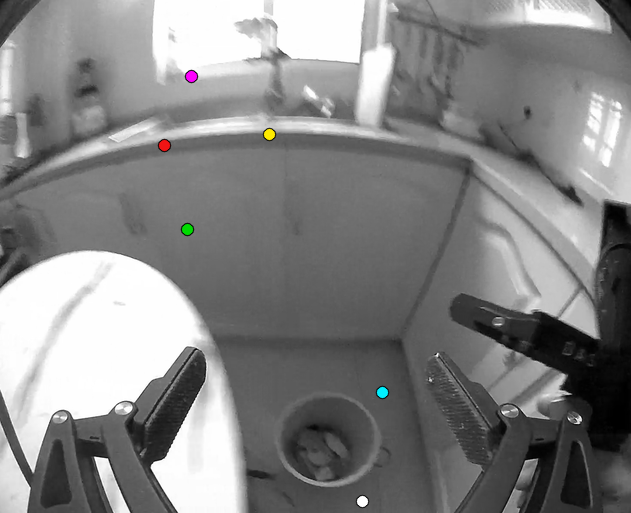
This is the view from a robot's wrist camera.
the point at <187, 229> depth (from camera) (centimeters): 71.8
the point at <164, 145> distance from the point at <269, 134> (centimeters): 26.0
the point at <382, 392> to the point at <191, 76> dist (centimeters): 149.5
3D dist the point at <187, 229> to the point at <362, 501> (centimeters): 97.9
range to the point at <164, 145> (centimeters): 56.8
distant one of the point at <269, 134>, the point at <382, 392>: point at <382, 392>
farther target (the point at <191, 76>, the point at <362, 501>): point at <191, 76>
